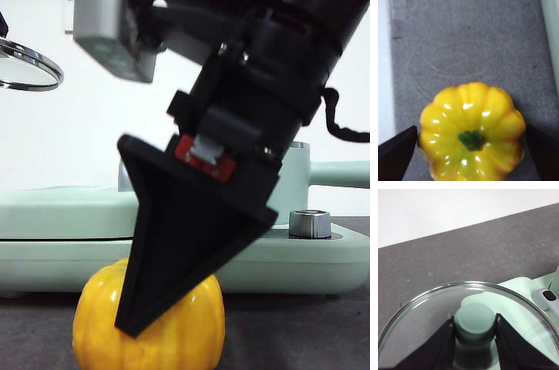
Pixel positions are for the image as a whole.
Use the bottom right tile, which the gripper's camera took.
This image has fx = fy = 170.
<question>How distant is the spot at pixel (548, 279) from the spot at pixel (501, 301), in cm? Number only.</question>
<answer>26.0</answer>
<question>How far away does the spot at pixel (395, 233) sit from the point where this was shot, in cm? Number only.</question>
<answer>59.6</answer>
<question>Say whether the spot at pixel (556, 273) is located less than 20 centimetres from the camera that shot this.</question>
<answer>No.</answer>
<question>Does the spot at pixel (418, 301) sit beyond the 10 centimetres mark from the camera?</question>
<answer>Yes.</answer>
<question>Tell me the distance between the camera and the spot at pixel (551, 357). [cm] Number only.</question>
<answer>14.4</answer>
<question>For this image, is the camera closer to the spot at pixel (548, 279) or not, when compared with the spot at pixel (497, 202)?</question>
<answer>Yes.</answer>
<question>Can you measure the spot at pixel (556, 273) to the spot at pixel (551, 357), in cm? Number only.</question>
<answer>22.6</answer>
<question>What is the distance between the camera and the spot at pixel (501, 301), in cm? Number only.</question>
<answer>18.4</answer>
